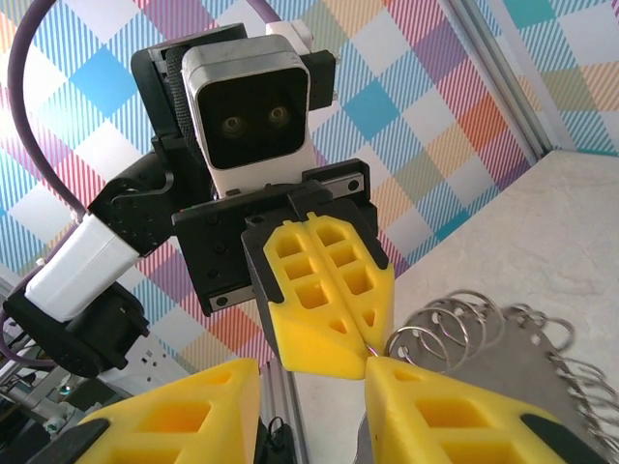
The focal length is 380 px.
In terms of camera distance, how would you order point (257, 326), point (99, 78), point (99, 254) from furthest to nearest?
point (257, 326) → point (99, 78) → point (99, 254)

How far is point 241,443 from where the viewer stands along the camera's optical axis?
0.241 ft

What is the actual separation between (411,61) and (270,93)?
70.3 cm

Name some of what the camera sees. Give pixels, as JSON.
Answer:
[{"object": "keyring", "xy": [464, 329]}]

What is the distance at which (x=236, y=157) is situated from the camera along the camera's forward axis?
15.6 centimetres

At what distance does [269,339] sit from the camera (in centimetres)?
15.9

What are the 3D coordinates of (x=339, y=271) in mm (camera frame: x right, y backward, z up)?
(13, -144, -14)

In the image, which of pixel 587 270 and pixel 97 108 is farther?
pixel 97 108

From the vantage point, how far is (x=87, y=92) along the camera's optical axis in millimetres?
670

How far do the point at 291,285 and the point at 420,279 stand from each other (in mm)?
651

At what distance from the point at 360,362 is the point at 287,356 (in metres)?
0.029

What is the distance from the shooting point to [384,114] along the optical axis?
0.762m

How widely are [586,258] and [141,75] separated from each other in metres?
0.598

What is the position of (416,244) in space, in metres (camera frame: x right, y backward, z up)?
(0.252, -0.859, -0.024)

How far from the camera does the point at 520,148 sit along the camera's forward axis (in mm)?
830

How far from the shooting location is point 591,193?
61.8 centimetres

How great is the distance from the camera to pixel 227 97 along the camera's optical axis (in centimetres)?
13.2

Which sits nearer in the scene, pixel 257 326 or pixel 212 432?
pixel 212 432
